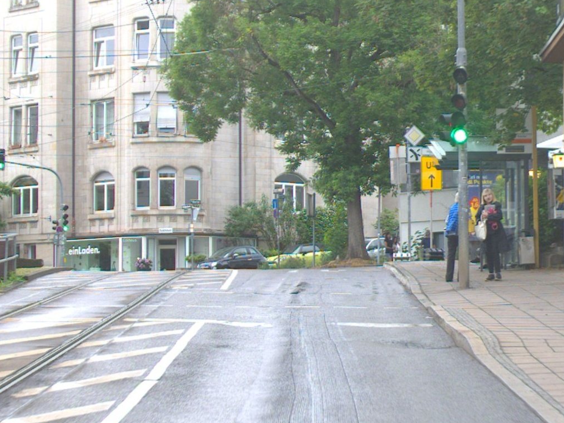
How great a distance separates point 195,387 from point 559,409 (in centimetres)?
328

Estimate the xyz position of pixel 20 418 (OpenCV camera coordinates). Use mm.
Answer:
(-1713, 1350, 12545)

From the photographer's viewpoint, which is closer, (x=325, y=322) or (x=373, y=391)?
(x=373, y=391)

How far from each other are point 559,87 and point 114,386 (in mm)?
23207

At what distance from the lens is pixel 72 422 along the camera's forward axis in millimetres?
12429

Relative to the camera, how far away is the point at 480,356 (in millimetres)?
18719

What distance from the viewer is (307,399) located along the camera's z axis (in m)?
14.2

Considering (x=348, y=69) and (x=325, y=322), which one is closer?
(x=325, y=322)

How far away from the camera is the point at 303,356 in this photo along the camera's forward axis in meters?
18.4

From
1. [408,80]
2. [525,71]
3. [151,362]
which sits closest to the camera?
[151,362]

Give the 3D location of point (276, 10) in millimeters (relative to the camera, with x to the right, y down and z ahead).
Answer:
(-235, -7815, 74658)

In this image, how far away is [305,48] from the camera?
68466mm

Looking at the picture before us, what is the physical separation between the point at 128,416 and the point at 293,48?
57.6 metres

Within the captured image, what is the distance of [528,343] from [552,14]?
15993mm

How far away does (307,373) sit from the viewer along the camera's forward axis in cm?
1650

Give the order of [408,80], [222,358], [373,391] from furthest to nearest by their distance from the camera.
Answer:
[408,80] → [222,358] → [373,391]

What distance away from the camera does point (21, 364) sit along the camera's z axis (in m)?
16.9

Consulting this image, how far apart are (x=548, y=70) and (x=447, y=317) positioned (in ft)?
43.3

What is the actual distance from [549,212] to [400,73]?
30.1 m

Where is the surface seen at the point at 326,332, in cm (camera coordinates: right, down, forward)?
(50, 137, 2174)

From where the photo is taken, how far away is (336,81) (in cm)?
6860

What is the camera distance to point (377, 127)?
226 feet

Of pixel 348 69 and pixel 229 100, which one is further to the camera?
pixel 229 100
